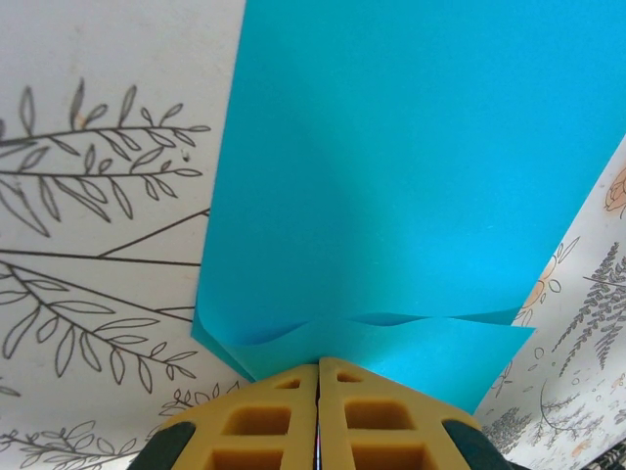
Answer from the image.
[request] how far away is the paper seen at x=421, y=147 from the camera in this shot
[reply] Roughly 7.4 centimetres
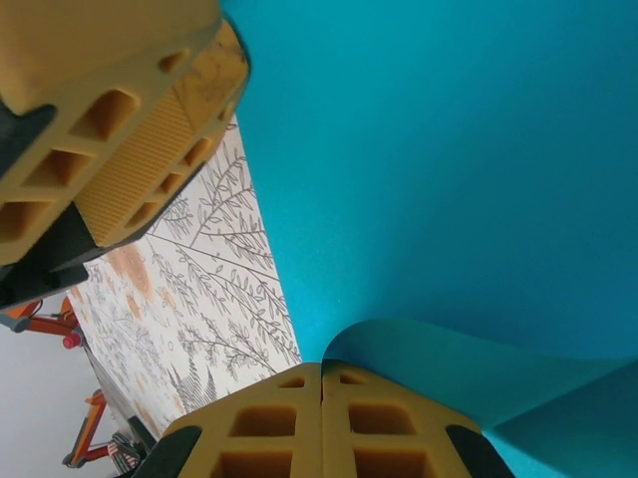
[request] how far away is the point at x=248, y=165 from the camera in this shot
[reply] Roughly 11.0 centimetres
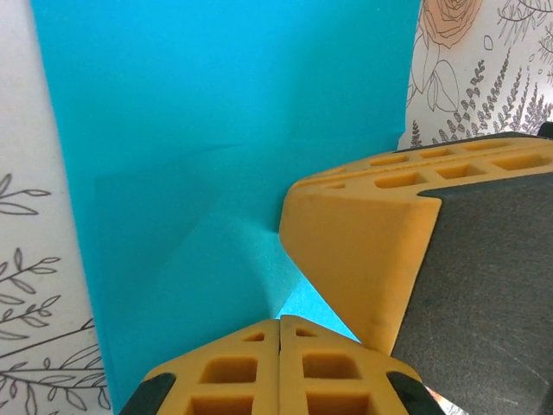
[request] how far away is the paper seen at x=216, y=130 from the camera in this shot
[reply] Roughly 7.3 centimetres
